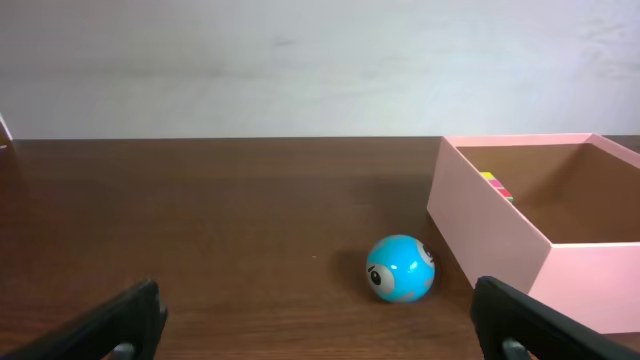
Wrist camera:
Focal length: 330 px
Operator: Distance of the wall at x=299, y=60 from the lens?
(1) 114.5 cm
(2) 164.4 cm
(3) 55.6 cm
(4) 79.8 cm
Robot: (3) 55.6 cm
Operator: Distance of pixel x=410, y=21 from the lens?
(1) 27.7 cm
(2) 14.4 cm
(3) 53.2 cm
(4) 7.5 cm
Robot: (3) 53.2 cm
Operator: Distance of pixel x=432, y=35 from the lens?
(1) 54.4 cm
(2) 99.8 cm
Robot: (1) 54.4 cm
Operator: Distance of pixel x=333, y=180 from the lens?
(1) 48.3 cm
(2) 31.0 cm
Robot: (1) 48.3 cm
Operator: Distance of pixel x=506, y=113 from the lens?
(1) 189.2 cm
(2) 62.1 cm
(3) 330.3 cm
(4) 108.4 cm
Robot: (2) 62.1 cm
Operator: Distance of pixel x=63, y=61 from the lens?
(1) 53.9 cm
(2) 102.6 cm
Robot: (1) 53.9 cm
